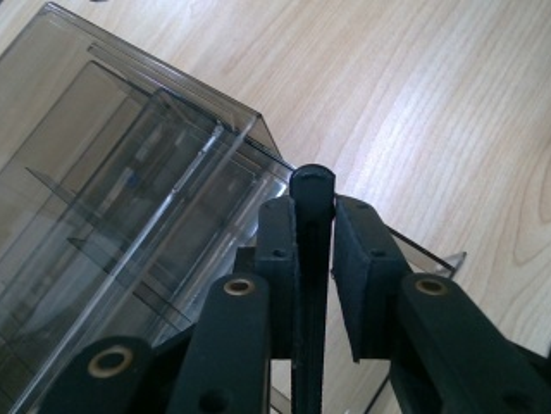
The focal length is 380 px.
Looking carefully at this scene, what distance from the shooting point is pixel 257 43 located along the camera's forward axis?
271 mm

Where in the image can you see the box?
[83, 181]

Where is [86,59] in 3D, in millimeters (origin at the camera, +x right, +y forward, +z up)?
(-105, 207, 82)

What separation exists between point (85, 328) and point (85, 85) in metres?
0.15

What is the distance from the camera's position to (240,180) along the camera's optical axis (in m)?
0.15

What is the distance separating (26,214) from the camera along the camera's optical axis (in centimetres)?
22.7

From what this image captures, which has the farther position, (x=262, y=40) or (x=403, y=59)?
(x=262, y=40)

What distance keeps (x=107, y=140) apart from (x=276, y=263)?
210mm

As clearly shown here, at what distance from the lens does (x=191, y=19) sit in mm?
290

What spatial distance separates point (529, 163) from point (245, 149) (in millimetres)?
173

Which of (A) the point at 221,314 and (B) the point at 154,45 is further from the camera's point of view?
(B) the point at 154,45

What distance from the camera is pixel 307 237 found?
0.351 feet

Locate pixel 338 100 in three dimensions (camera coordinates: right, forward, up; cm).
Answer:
(4.2, 24.7, 7.0)

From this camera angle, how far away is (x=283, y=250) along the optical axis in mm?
78

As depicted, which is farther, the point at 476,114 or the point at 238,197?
the point at 476,114

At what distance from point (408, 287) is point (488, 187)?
0.18 meters

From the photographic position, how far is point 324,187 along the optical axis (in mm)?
101

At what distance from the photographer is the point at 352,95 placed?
0.25 meters
